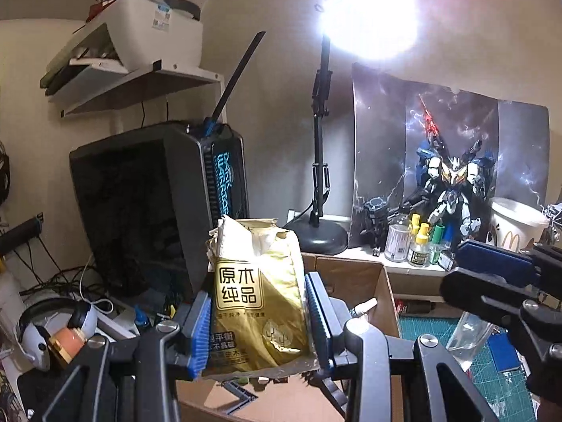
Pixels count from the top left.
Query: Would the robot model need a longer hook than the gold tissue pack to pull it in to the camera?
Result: yes
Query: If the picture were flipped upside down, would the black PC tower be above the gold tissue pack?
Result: no
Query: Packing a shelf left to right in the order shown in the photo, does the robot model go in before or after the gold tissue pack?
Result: after
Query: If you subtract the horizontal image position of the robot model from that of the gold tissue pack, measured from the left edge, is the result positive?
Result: no
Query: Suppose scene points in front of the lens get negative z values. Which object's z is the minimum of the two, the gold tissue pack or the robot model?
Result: the robot model
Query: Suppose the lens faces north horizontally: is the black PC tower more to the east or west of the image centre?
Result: west
